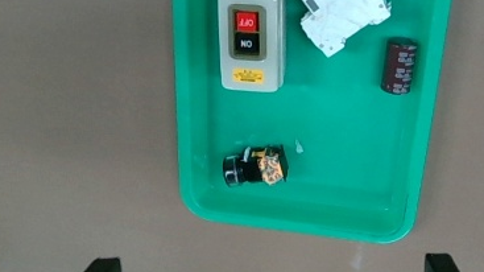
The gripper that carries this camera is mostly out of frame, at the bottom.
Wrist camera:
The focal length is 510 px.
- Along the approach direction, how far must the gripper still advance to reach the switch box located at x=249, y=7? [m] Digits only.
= 0.310
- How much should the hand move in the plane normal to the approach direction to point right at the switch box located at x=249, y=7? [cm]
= left by 4.4; up by 9.4
